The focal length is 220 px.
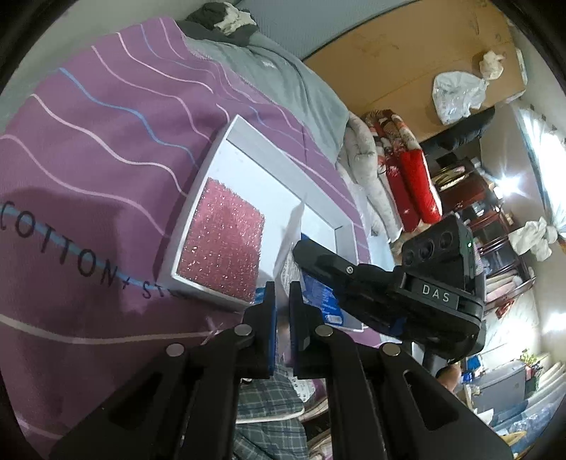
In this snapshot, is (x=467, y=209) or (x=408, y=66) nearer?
(x=408, y=66)

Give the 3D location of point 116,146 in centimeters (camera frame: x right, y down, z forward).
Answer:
(-11.4, -6.0, 10.9)

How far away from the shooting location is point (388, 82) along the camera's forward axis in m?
0.790

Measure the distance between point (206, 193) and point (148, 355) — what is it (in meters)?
0.125

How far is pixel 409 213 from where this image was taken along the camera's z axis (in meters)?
0.863

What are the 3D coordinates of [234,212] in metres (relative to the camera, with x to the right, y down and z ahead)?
(-0.040, -0.018, 0.182)

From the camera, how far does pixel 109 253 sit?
87 mm

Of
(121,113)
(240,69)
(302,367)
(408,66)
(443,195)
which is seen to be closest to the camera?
(302,367)

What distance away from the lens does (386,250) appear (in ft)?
3.700

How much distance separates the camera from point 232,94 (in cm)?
25.0

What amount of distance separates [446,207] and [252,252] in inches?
132.68

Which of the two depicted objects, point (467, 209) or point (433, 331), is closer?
point (433, 331)

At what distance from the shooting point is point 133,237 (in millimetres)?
106

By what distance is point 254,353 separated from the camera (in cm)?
7.0

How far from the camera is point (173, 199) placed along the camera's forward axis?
0.146 m

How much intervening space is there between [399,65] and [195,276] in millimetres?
1201

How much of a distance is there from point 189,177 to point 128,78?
0.122 meters
